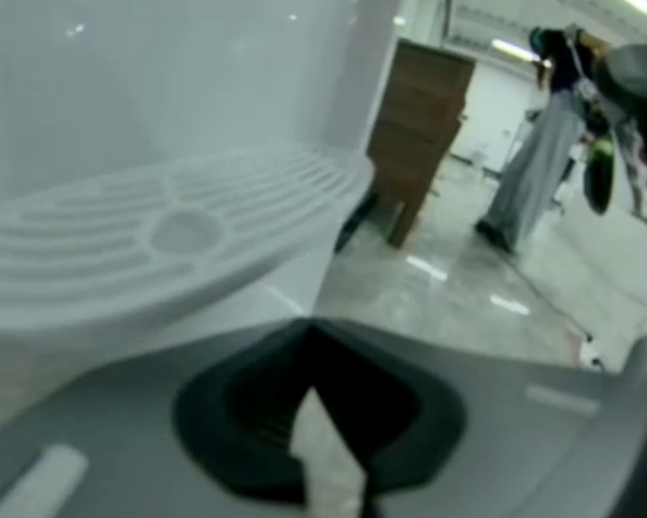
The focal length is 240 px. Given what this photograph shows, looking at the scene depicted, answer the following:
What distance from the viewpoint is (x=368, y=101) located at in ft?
0.562

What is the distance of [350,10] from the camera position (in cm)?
12.0

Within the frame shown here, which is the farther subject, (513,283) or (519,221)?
(519,221)

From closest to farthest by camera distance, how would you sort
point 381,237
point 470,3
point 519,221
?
point 381,237 → point 519,221 → point 470,3

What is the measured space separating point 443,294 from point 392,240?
292mm

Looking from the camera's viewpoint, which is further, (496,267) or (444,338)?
(496,267)

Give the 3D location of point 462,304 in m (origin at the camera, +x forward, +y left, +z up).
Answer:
(0.826, -0.495, -0.179)

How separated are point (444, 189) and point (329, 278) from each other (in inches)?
73.13

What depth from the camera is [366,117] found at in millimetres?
180

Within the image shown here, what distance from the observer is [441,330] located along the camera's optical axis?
706 millimetres

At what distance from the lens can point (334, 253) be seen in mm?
851

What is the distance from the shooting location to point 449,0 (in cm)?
215.9

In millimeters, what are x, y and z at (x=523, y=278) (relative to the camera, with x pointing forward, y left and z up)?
(1094, -1035, -152)

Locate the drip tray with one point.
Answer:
[149, 237]

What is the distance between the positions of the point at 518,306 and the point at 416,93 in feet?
3.106

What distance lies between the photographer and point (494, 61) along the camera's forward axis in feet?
10.894

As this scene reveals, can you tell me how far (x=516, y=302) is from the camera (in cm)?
91.6
